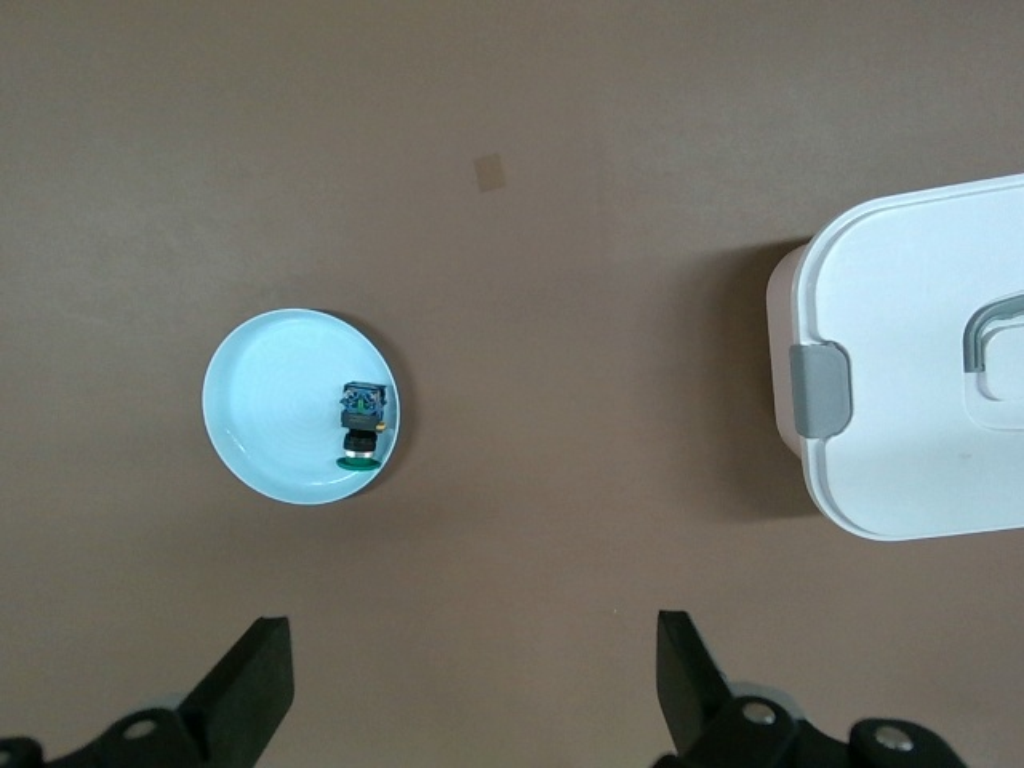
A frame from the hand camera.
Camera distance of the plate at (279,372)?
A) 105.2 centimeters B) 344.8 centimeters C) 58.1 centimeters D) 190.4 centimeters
C
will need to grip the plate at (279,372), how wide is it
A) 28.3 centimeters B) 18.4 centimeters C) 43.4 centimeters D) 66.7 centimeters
B
